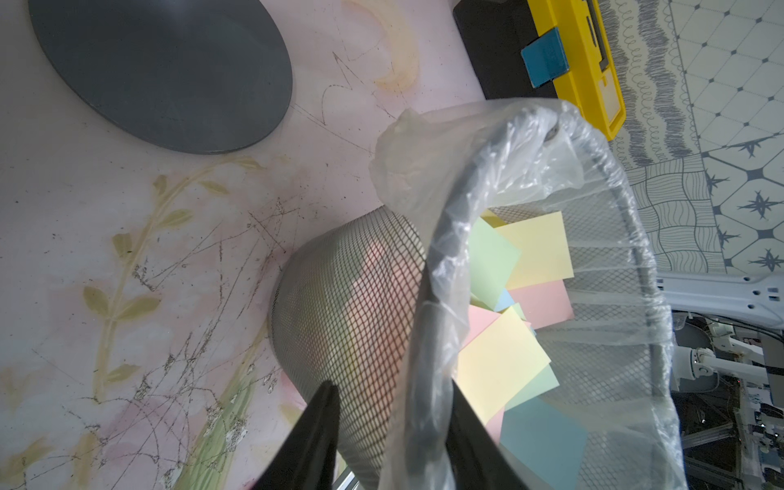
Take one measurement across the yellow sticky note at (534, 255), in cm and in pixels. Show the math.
Real size ≈ 5.1 cm
Edge pixels: (527, 219), (540, 283)
Size in pixels = √((540 − 527)² + (283 − 219)²) = 65 px
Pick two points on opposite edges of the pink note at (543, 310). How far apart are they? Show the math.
Real size ≈ 3.5 cm
Edge pixels: (536, 284), (547, 325)
Size in pixels = √((547 − 536)² + (325 − 284)²) = 42 px
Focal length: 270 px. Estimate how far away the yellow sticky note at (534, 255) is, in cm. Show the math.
Distance from the camera = focal length × real size / size in pixels = 270 × 5.1 / 65 = 21.2 cm
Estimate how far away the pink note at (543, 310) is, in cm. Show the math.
Distance from the camera = focal length × real size / size in pixels = 270 × 3.5 / 42 = 22.5 cm
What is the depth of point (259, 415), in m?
0.281
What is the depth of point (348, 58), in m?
0.377
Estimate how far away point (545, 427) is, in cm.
20.7
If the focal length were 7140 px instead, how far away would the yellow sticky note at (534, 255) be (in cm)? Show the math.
Distance from the camera = focal length × real size / size in pixels = 7140 × 5.1 / 65 = 560.2 cm
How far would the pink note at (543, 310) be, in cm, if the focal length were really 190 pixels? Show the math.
Distance from the camera = focal length × real size / size in pixels = 190 × 3.5 / 42 = 15.8 cm
